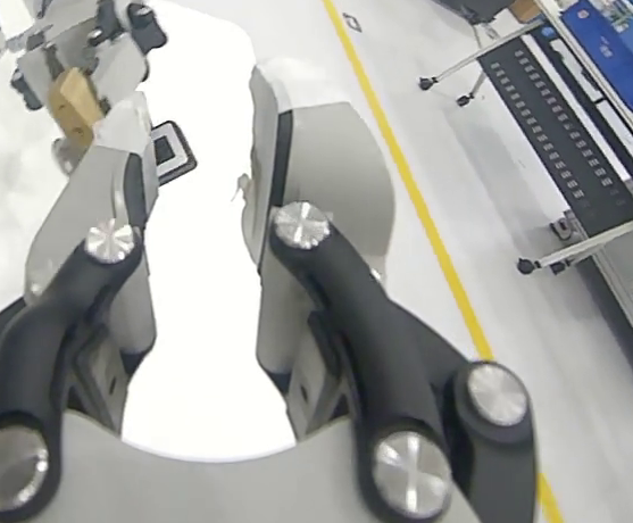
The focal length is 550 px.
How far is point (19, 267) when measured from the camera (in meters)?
0.452

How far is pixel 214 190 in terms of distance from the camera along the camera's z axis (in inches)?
25.89

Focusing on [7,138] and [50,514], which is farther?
[7,138]

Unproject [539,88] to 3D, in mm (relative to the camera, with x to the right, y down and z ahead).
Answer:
(1142, -875, 2894)

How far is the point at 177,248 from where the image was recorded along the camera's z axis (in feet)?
1.919

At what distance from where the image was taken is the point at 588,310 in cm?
323.9

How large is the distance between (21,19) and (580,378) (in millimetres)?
2800

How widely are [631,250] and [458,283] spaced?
3.931 ft

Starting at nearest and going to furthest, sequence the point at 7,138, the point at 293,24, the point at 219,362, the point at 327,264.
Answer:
the point at 327,264 → the point at 7,138 → the point at 219,362 → the point at 293,24

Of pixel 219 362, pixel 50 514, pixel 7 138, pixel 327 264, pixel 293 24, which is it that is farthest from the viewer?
pixel 293 24

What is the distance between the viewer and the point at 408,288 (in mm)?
2237

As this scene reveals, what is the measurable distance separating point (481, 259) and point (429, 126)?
2.644ft

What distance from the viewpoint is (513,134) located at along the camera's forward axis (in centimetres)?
392.0

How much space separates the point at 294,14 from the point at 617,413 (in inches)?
92.53

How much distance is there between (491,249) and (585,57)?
976 millimetres

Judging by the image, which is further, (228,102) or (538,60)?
(538,60)

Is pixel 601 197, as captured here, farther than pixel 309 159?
Yes

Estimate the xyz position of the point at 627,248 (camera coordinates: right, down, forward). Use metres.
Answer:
(1.566, -0.093, 3.165)

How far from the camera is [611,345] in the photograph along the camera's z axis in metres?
3.228

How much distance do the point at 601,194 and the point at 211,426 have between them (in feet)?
8.801

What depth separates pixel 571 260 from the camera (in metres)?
2.967

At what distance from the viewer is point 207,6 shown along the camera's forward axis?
2191 mm

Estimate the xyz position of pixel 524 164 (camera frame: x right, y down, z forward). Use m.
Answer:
(1.328, -0.632, 3.755)
